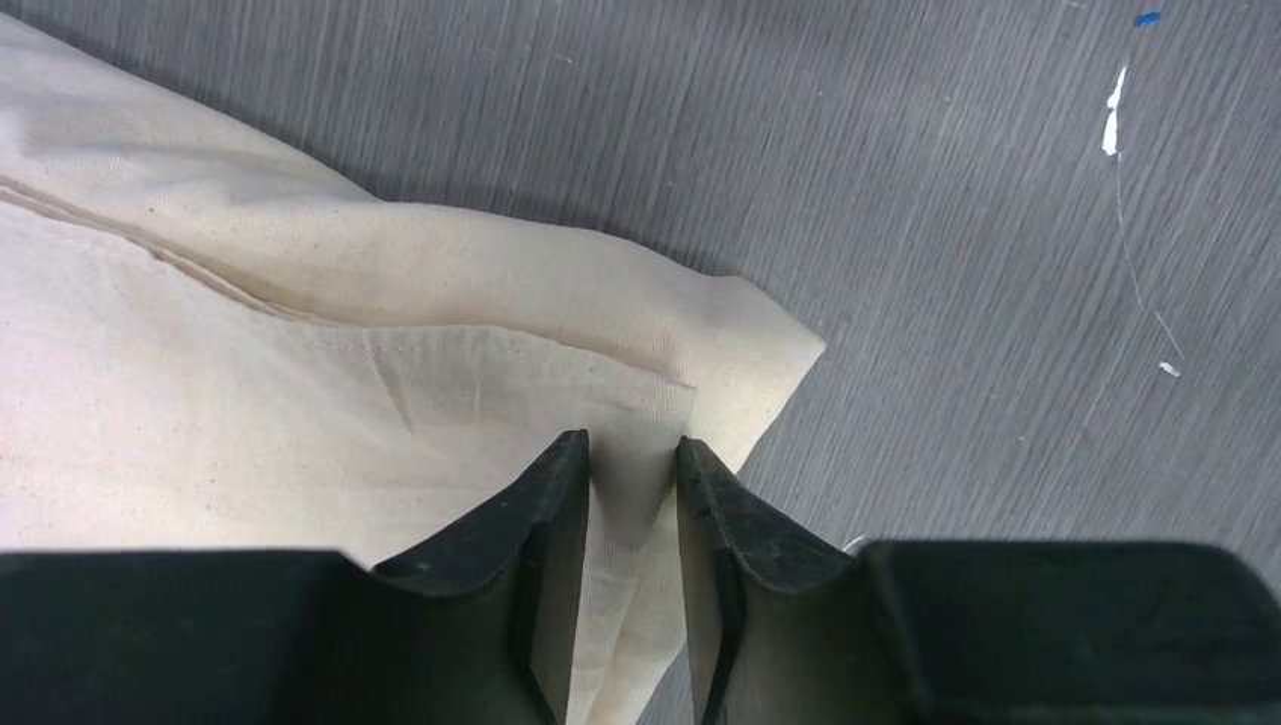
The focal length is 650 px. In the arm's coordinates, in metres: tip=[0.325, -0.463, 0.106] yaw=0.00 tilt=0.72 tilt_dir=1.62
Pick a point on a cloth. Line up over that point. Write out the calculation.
Cloth: pixel (304, 355)
Spot straight below the gripper: (629, 444)
Gap right in the image ≈ -0.075 m
Gap up in the image ≈ 0.020 m
Image right, in the arm's axes = (cos(yaw), sin(yaw)) = (cos(0.00), sin(0.00)) = (1.000, 0.000)
Image up, in the arm's axes = (-sin(yaw), cos(yaw)) = (0.000, 1.000)
Move = gap right × image right + gap up × image up = -0.075 × (1.000, 0.000) + 0.020 × (0.000, 1.000) = (-0.075, 0.020) m
Target = tip + move = (0.325, -0.463) + (-0.075, 0.020) = (0.250, -0.443) m
Distance to move = √((-0.075)² + 0.020²) = 0.078 m
Already lined up (within 0.02 m)? 0.078 ≥ 0.02, so no
